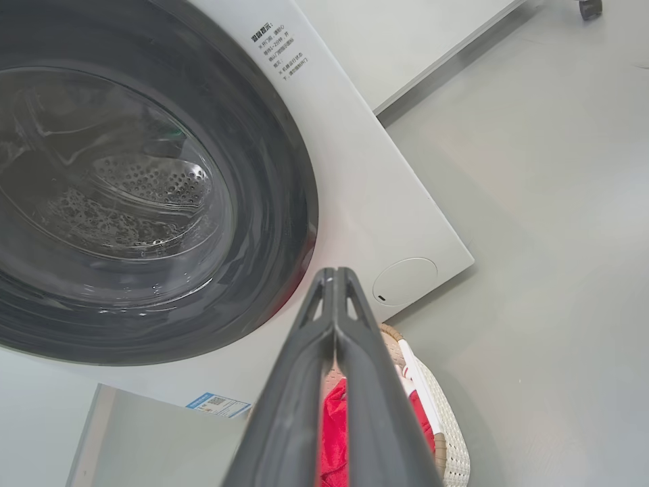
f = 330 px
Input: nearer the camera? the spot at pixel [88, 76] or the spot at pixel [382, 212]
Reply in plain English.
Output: The spot at pixel [88, 76] is in front.
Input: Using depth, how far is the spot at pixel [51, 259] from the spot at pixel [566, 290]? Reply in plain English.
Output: Around 730 millimeters, point to point.
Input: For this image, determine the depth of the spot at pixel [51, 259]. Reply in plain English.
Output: It's about 465 millimeters away.
